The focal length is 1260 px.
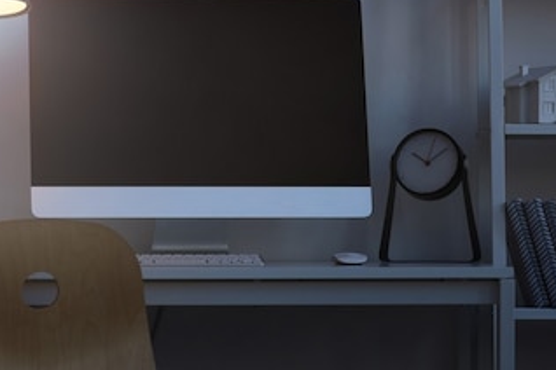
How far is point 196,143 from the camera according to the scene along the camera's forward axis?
2.87 meters

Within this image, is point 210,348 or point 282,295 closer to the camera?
point 282,295

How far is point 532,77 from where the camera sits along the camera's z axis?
2.88 metres

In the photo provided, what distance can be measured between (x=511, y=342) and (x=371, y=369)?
642 mm

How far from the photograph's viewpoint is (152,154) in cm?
286

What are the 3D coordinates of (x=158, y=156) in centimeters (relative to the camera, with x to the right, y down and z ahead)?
(-27, -7, 286)

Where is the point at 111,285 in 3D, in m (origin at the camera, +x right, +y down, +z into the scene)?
(-0.29, 0.17, 2.18)

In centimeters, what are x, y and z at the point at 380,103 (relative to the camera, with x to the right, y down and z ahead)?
(25, -20, 313)

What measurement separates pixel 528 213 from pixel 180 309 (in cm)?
88

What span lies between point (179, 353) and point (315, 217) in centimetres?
55

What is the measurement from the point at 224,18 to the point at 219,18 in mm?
12

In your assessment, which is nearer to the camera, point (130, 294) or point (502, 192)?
point (130, 294)

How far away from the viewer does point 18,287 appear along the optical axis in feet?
7.03

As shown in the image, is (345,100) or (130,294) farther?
(345,100)

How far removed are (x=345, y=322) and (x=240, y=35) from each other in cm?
75

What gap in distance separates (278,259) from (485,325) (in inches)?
20.8

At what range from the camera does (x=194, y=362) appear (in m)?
3.11

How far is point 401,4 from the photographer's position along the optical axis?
313 cm

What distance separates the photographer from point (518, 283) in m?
3.00

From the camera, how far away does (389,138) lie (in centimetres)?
312

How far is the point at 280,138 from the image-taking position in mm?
2884
